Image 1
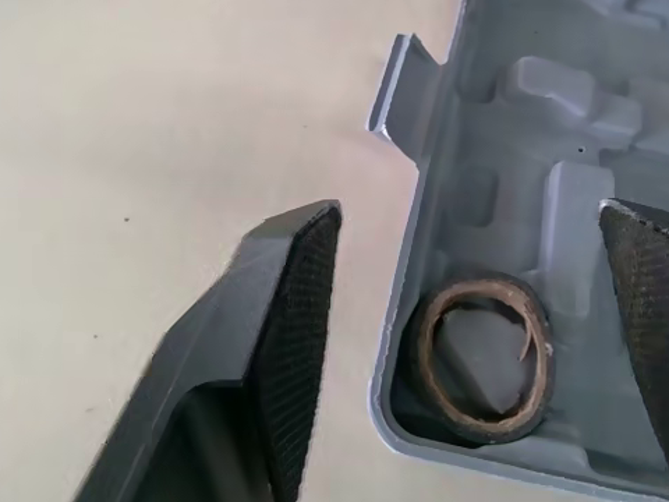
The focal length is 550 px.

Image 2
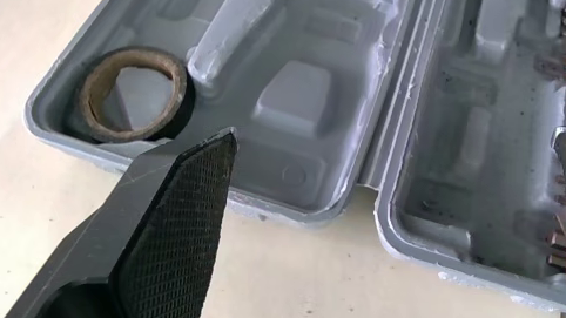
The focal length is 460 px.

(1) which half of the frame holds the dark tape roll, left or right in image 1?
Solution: right
